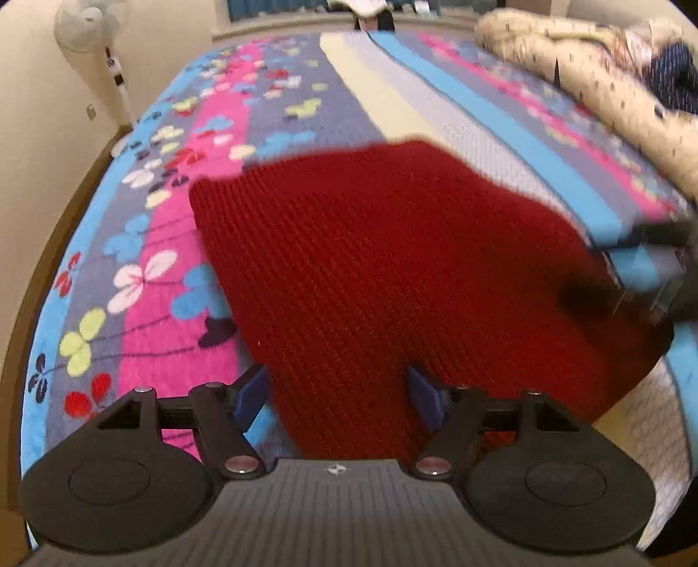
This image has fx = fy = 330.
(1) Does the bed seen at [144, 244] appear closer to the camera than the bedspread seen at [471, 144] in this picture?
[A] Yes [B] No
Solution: [A] Yes
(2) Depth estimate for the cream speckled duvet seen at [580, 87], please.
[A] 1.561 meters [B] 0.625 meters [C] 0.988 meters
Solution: [B] 0.625 meters
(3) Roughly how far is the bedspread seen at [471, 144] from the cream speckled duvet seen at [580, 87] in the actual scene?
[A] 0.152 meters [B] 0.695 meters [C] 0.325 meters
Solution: [B] 0.695 meters
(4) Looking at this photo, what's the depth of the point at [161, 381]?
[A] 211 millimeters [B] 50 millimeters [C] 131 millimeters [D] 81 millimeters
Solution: [A] 211 millimeters
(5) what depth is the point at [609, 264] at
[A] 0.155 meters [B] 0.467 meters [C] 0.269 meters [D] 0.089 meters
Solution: [C] 0.269 meters
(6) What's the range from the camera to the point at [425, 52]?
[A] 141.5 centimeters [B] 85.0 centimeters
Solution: [B] 85.0 centimeters
